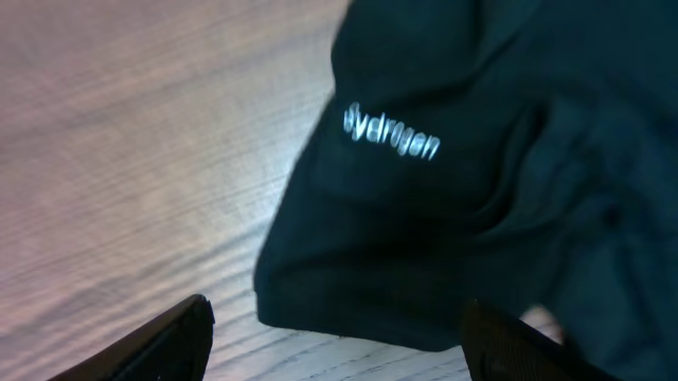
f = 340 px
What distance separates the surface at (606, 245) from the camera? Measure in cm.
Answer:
13.9 cm
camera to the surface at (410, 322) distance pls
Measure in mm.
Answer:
149 mm
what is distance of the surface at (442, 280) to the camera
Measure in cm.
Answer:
14.7 cm
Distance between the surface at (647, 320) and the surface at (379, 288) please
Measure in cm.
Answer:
11.0 cm
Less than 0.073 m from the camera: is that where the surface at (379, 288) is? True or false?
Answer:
False
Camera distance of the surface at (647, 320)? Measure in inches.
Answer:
5.5 in
